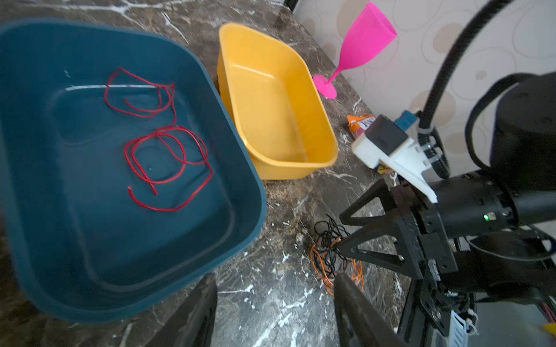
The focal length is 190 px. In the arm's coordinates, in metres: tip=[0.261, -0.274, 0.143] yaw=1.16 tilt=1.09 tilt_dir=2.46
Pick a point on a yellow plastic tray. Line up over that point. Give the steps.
Yellow plastic tray: at (269, 94)
Going straight down, the gripper lands at: (213, 296)
Error right in the image ~ 0.054 m
Error up in the image ~ 0.307 m
Image right, in the arm's axes = (cos(yaw), sin(yaw)) = (cos(1.16), sin(1.16)) = (0.399, 0.917)
Image up, in the arm's axes = (-sin(yaw), cos(yaw)) = (-0.917, 0.399)
Move = error right * image right + error up * image up = 0.054 * (0.399, 0.917) + 0.307 * (-0.917, 0.399) = (-0.260, 0.172) m
Goal = tip + move = (0.261, -0.274) + (-0.260, 0.172) = (0.001, -0.102) m
Length of the move = sqrt((-0.260)**2 + 0.172**2) = 0.312 m
Already lined up (within 0.02 m)? 0.312 >= 0.02, so no
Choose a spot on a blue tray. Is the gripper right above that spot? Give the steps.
Blue tray: at (103, 254)
Going straight down, the gripper lands at: (213, 296)
Error right in the image ~ -0.098 m
Error up in the image ~ 0.027 m
Image right, in the arm's axes = (cos(yaw), sin(yaw)) = (cos(1.16), sin(1.16)) = (0.399, 0.917)
Image up, in the arm's axes = (-sin(yaw), cos(yaw)) = (-0.917, 0.399)
Move = error right * image right + error up * image up = -0.098 * (0.399, 0.917) + 0.027 * (-0.917, 0.399) = (-0.064, -0.079) m
Goal = tip + move = (0.261, -0.274) + (-0.064, -0.079) = (0.197, -0.353) m
Length of the move = sqrt((-0.064)**2 + (-0.079)**2) = 0.102 m
Lined up (within 0.02 m)? 0.102 >= 0.02, so no
